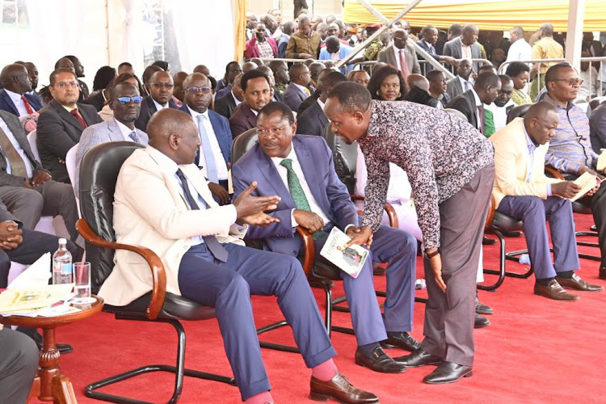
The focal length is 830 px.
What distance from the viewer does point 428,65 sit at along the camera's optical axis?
1272cm

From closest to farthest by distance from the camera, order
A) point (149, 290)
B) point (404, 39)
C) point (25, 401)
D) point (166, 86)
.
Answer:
point (25, 401) < point (149, 290) < point (166, 86) < point (404, 39)

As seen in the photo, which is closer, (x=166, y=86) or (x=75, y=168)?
(x=75, y=168)

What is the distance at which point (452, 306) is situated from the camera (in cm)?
389

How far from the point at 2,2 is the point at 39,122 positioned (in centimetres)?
381

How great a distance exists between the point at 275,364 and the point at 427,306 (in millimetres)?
809

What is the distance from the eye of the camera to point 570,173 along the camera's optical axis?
20.9 feet

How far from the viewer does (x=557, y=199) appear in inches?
222

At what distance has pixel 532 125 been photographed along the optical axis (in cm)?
559

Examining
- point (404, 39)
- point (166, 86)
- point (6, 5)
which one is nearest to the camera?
point (166, 86)

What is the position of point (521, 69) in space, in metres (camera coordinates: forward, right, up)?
(9.59, 2.54, 1.53)

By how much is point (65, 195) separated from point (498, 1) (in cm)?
1333

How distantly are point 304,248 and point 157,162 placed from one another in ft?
3.33

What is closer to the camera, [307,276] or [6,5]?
[307,276]

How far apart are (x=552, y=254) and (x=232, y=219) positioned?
4.01 metres

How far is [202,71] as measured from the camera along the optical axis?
9.75 metres

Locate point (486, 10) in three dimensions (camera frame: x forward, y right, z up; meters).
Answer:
(16.67, 3.69, 3.87)

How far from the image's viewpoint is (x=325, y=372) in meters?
3.55

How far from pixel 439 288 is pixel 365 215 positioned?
0.51 m

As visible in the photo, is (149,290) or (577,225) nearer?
(149,290)

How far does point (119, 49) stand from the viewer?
33.7ft

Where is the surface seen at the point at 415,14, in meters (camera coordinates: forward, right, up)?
(16.94, 2.31, 3.83)

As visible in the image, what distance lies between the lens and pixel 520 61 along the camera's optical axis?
33.2 ft
